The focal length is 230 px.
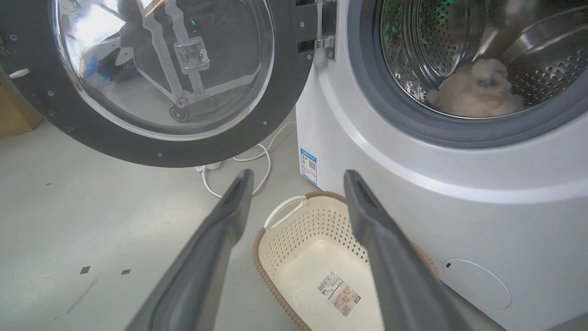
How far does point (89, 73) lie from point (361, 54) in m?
0.42

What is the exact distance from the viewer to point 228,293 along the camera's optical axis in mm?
513

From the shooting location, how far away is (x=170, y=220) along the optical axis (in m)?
0.69

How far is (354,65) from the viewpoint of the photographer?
0.42 m

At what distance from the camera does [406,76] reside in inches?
25.37

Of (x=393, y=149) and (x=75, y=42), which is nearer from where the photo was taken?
(x=75, y=42)

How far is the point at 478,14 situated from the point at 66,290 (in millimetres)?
1241

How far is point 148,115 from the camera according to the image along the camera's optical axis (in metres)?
0.34

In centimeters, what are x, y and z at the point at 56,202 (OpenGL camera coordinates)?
(-87.3, -14.3, -79.2)

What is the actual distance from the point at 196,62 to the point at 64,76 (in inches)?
7.29

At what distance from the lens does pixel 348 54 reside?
42.3 cm

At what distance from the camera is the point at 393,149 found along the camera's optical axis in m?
0.44

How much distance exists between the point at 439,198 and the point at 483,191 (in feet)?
0.21

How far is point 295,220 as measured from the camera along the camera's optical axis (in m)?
0.52

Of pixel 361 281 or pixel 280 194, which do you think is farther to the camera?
pixel 280 194

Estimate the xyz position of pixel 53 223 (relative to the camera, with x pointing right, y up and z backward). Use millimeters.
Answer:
(-802, -201, -717)

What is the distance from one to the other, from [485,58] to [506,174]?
1.372 ft

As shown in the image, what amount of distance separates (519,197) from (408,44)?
536 millimetres

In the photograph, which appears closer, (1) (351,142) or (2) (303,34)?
(2) (303,34)

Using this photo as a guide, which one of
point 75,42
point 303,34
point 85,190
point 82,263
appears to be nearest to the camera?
point 75,42

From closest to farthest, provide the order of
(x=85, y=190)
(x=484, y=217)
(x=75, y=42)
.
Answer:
(x=75, y=42)
(x=484, y=217)
(x=85, y=190)

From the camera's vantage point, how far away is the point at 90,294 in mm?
531

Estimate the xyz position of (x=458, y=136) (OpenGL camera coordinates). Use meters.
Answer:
(0.254, 0.042, -0.335)
